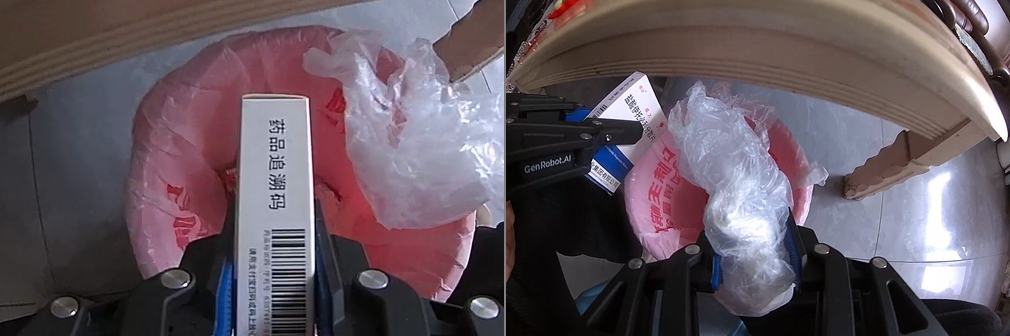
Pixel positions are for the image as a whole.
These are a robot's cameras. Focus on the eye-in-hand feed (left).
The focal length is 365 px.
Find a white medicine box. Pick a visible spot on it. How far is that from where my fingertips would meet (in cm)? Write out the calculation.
Where the fingertips would meet: at (273, 214), depth ≈ 13.1 cm
White medicine box: at (275, 193), depth ≈ 9.2 cm
Ahead = object depth - fingertip depth = 9.2 - 13.1 = -3.9 cm
Right of the fingertips ≈ 0.0 cm
Down from the fingertips ≈ -1.6 cm
Straight-line distance = √(ahead² + right² + down²) = √((-3.9)² + 0.0² + (-1.6)²) = 4.2 cm
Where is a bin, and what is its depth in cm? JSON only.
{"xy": [172, 158], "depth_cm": 26.6}
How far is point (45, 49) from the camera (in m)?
0.13
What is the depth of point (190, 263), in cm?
8.4
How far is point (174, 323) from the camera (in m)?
0.07
